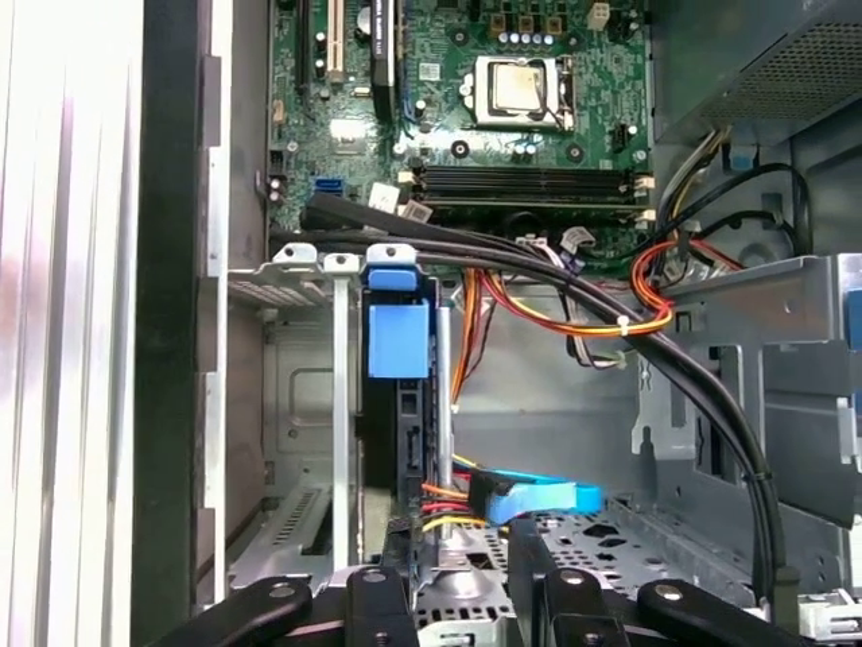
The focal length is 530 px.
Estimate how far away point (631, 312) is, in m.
0.266
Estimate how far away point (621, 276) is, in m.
0.346
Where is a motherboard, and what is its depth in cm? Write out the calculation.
Pixel: (499, 111)
Opposite edges: (270, 126), (647, 126)
Size in the image = 647 − 270 = 377 px
True size ≈ 24.5 cm
Distance = focal length × true size / size in the image = 530 × 24.5 / 377 = 34.4 cm
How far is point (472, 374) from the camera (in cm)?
35.0
